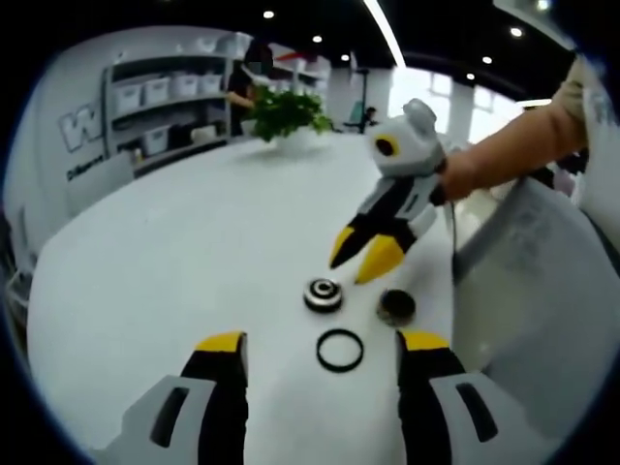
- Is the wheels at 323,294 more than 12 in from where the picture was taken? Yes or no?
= No
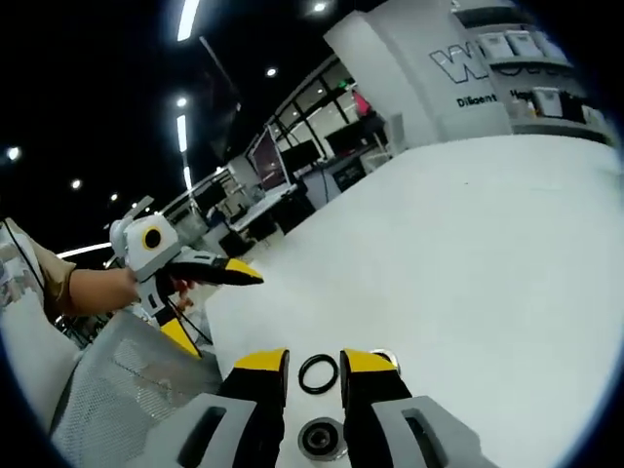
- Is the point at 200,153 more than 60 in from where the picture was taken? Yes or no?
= Yes
